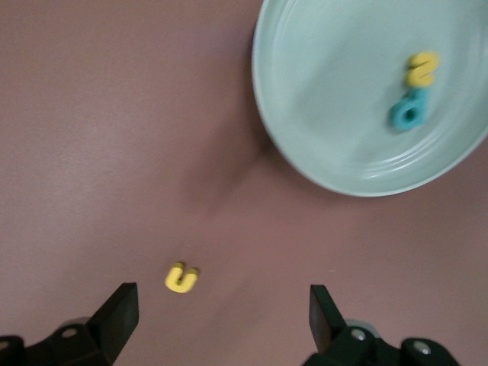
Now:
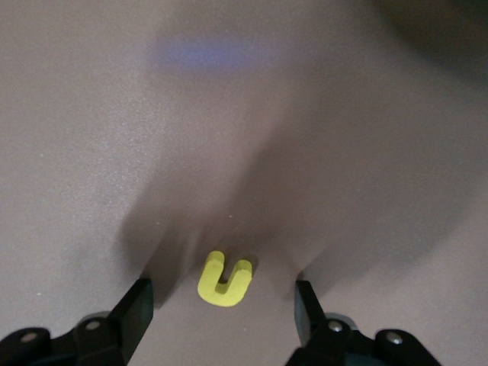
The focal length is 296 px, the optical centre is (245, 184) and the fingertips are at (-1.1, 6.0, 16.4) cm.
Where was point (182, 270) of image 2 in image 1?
[155, 270]
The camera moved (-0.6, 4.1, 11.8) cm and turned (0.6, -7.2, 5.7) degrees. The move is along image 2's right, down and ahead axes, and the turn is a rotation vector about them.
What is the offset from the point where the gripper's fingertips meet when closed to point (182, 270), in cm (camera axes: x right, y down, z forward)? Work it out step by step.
Match in image 1: (155, 270)
Lens distortion: small
With the camera's turn undone = (155, 270) rotated by (-0.6, 7.2, -5.7) degrees = (203, 277)
Shift in x = 203 − 182 = 21 px
Pixels from centre = 203 − 245 = -42 px
Depth = (focal length × move right − pixels from centre × move ahead) / shift = (296 × (-0.6) − (-42) × 11.8) / 21 = (-177.6 − (-495.6)) / 21 = 318 / 21 = 15.1 cm
Right of the camera = (x − centre x) × depth / focal length = (182 − 245) × 15.1 / 296 = -3.2 cm
Down from the camera = (y − centre y) × depth / focal length = (270 − 184) × 15.1 / 296 = 4.4 cm
From the fingertips = (right, down, depth) − fingertips = (-3.2, 4.4, 15.1) − (-1.1, 6.0, 16.4) = (-2.1, -1.6, -1.3) cm
Between the fingers? maybe
